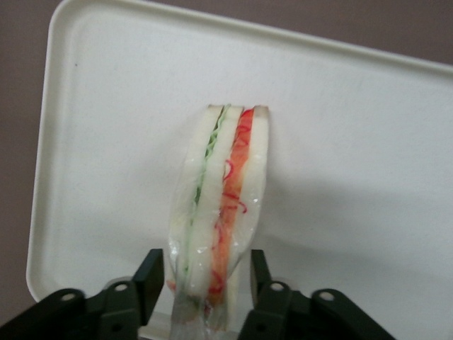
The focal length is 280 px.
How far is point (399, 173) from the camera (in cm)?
20.8
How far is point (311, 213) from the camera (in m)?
0.218
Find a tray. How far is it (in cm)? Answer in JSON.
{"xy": [353, 142], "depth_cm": 20.7}
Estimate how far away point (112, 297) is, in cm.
10.8
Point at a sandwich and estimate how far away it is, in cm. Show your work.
Location: (220, 199)
Opposite edges: (171, 213), (254, 230)
Apparent size = √((254 - 171)² + (230 - 213)²) = 85 px
Real size ≈ 4.7 cm
Distance from the camera = focal length × real size / apparent size = 280 × 4.7 / 85 = 15.5 cm
